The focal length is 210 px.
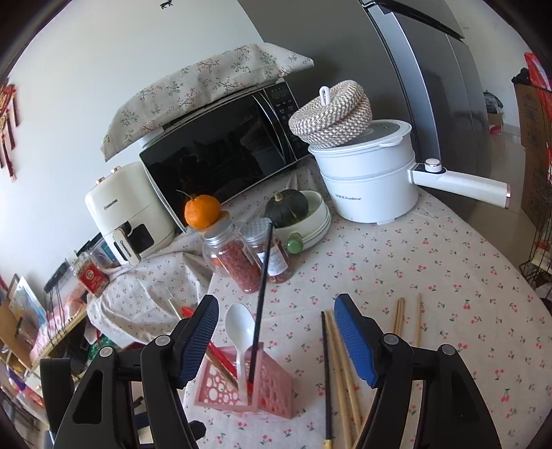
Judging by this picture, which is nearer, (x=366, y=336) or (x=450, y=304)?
(x=366, y=336)

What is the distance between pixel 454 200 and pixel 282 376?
0.696 meters

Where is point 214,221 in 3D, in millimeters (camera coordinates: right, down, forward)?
(-136, -46, 443)

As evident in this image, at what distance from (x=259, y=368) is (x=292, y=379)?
0.099 meters

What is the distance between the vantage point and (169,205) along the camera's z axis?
49.1cm

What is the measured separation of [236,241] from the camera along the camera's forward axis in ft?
1.205

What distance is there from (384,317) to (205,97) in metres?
0.586

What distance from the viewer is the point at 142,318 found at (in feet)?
1.808

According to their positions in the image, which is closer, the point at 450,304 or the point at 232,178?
the point at 450,304

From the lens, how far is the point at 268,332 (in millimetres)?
328

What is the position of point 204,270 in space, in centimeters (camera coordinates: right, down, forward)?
(-21.8, 8.3, 60.4)

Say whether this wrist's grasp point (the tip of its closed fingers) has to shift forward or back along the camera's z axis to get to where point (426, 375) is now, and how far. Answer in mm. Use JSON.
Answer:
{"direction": "back", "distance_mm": 75}

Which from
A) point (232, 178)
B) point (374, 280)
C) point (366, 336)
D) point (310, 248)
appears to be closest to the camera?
point (366, 336)

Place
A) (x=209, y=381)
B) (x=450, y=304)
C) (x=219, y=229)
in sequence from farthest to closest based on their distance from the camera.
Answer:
(x=219, y=229) → (x=450, y=304) → (x=209, y=381)

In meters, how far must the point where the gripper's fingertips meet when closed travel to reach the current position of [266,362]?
0.114

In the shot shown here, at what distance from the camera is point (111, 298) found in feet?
1.689

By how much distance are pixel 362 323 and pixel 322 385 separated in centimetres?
20.0

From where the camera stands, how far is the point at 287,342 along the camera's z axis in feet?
0.985

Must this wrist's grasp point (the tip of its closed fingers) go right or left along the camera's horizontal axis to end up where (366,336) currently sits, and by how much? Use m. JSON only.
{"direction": "right", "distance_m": 0.036}

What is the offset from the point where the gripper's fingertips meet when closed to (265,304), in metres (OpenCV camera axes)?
(-0.024, 0.076, 0.251)

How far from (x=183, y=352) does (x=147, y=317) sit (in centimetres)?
65.2

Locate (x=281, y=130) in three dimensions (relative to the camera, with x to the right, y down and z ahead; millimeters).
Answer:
(9, -312, 529)

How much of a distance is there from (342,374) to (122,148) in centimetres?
59.0

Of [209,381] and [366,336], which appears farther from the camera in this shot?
[209,381]

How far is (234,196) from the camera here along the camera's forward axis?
56.1 centimetres

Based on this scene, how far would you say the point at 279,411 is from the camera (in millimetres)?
182

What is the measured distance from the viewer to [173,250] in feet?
1.860
